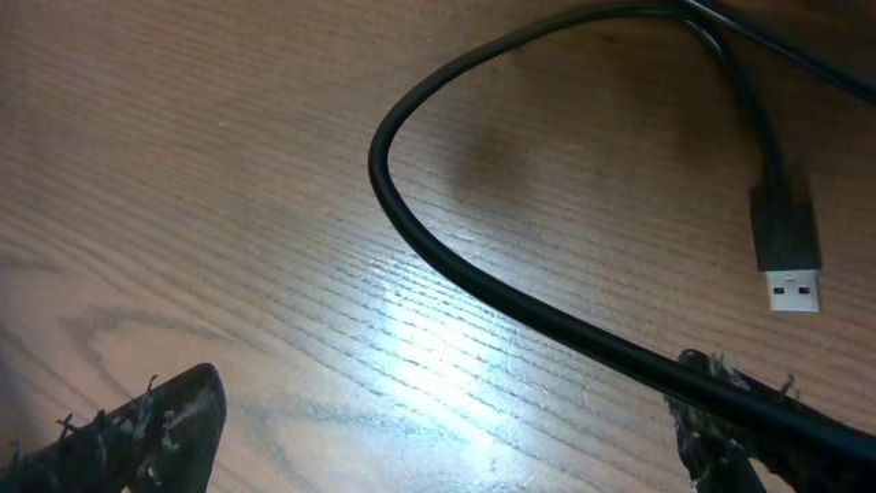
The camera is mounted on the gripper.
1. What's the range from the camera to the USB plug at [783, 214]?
14.1 cm
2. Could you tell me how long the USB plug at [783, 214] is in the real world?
4.0 cm
